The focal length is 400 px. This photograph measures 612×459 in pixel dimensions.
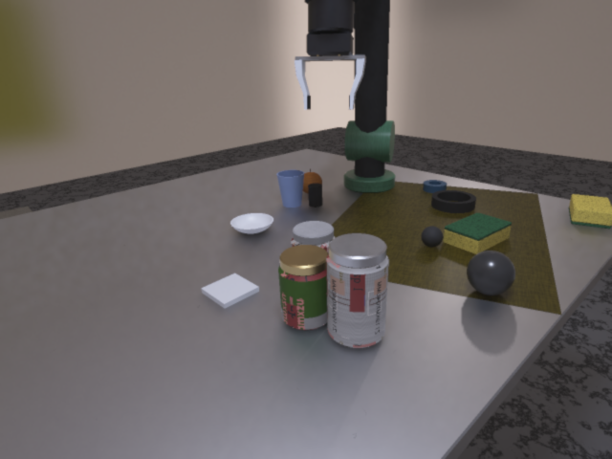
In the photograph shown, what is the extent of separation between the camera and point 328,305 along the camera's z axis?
20.06 inches

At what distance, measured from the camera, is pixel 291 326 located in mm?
544

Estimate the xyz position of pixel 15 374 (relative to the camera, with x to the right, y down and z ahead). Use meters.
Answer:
(-0.354, 0.176, 0.488)

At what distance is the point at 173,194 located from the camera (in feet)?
3.697

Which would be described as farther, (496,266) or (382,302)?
(496,266)

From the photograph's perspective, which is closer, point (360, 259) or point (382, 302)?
point (360, 259)

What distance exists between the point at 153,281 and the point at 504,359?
1.776 feet

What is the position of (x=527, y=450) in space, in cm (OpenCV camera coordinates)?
(68.2, 68.2, 123.3)

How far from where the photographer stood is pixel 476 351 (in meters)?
0.494

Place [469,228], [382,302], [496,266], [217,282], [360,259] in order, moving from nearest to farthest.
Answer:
[360,259], [382,302], [496,266], [217,282], [469,228]

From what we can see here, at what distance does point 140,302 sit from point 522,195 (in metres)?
0.915

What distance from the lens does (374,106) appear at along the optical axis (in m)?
1.000

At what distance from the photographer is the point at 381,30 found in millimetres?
923

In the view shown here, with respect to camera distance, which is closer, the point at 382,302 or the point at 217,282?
the point at 382,302

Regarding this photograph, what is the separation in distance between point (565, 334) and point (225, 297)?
1.705m

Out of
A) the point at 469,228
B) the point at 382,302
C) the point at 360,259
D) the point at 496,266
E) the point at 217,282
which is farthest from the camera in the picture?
the point at 469,228

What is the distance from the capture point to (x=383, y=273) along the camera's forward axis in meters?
0.473

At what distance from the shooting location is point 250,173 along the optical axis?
1.303 meters

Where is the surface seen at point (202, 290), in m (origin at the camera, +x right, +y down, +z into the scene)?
(-0.166, 0.097, 0.639)

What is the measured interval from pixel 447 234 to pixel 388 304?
0.247 m

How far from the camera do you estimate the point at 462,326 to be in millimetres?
540

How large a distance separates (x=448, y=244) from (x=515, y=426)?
922 millimetres

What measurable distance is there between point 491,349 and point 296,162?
103.8 cm
